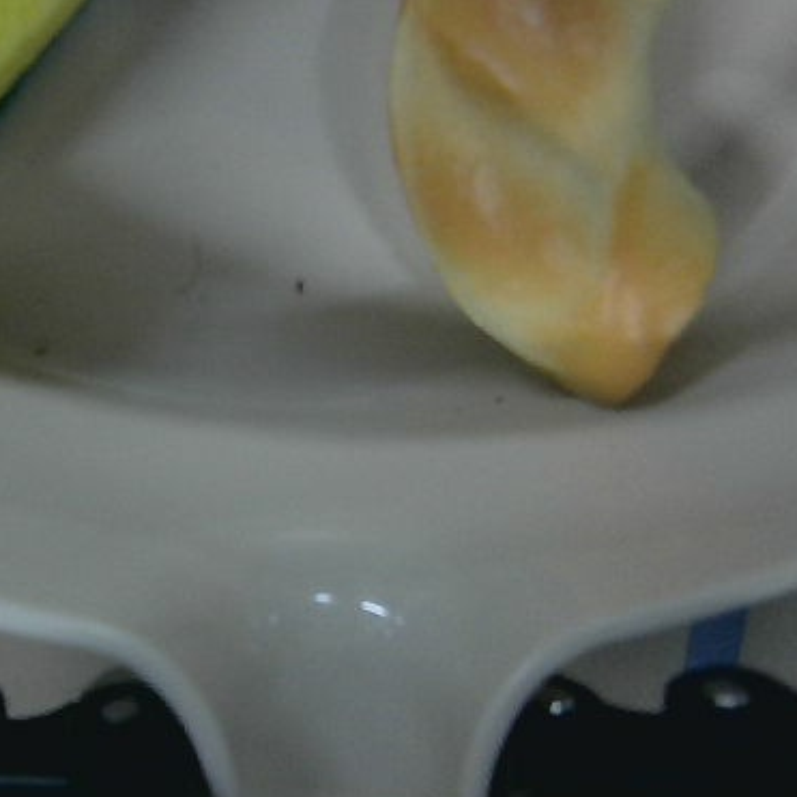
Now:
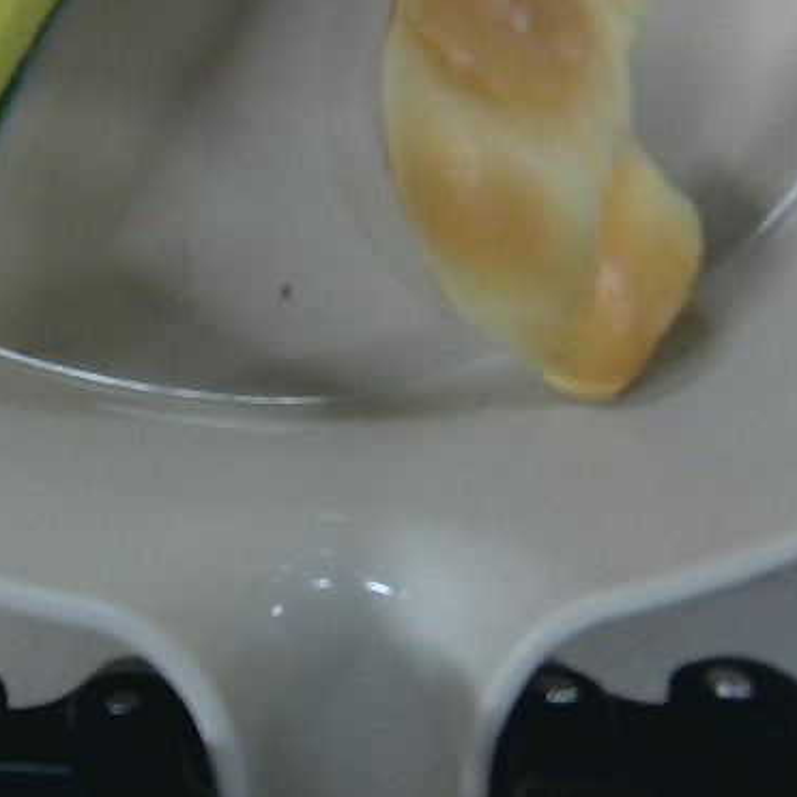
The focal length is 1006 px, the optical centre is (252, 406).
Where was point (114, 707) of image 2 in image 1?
on the gripper
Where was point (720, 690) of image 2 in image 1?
on the gripper
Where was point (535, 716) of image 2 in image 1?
on the gripper
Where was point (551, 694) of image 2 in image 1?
on the gripper
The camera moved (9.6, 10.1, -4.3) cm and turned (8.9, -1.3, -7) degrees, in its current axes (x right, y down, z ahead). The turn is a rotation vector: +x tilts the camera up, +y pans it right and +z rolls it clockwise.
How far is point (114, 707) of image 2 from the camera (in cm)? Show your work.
Same point in image 1: it moves with the camera, so can't triangulate
Depth ~ 10.5 cm
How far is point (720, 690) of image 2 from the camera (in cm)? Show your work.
Same point in image 1: it moves with the camera, so can't triangulate
Depth ~ 10.2 cm
